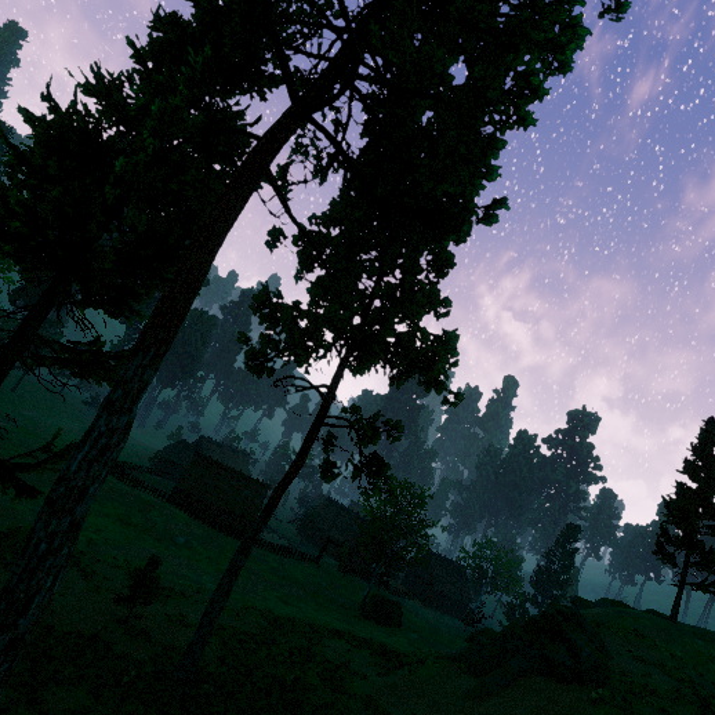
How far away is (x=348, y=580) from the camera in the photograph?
6001cm

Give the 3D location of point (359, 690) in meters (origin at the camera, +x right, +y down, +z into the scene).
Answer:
(0.08, 17.81, 23.33)

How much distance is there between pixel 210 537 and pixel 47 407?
46.7 m

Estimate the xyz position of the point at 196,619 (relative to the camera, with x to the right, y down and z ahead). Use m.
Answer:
(-10.38, 16.86, 27.88)

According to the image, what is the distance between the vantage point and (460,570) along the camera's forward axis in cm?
7693

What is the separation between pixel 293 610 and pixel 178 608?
1155cm

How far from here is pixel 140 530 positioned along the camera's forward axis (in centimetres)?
4084

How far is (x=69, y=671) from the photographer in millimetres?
16406

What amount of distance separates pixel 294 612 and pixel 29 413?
5731 cm

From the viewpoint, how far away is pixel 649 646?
28607 millimetres

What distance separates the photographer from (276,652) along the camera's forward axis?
25.3 m

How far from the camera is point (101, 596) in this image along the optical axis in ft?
82.6

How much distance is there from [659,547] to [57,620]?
135 ft

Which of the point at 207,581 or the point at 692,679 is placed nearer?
the point at 692,679

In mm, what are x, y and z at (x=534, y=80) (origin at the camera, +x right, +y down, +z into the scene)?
(4541, -7100, 11598)

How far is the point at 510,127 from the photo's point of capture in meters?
12.5

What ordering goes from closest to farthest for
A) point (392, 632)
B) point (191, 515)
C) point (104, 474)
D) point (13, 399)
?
1. point (104, 474)
2. point (392, 632)
3. point (191, 515)
4. point (13, 399)

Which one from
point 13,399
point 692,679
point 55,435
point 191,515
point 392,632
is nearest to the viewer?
point 55,435

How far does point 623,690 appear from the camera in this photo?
2116cm

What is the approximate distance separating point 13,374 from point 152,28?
7894 centimetres

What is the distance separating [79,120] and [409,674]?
31269 mm

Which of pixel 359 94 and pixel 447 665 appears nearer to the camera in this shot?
pixel 359 94

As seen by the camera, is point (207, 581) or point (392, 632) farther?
point (392, 632)
